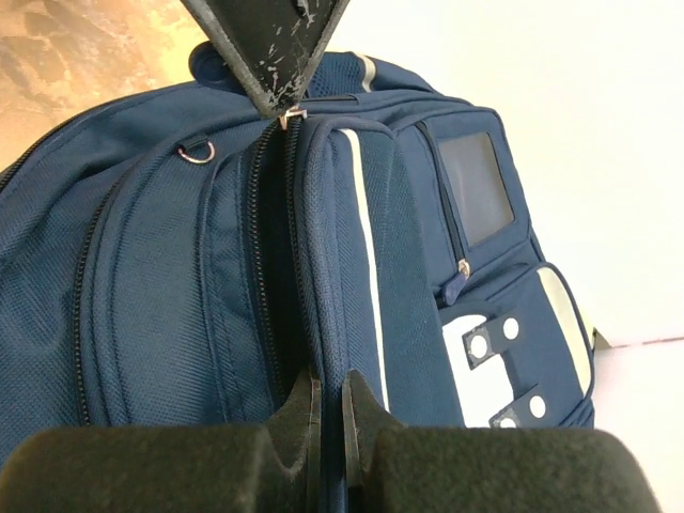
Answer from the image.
### Range to point (x=154, y=86), in millimeters?
287 millimeters

### Camera-to-point (x=342, y=59) range, in millimeters?
294 millimeters

### Straight-line distance, point (x=154, y=86) to point (x=342, y=59), in millimeters?
118 millimeters

### Camera distance of point (x=428, y=115), in millimeters?
298 millimeters

### Does point (x=472, y=366) appear closer to the camera than point (x=425, y=360) in this picture?
no

### what depth is point (x=302, y=352) at
(in millimeters)
140 millimeters

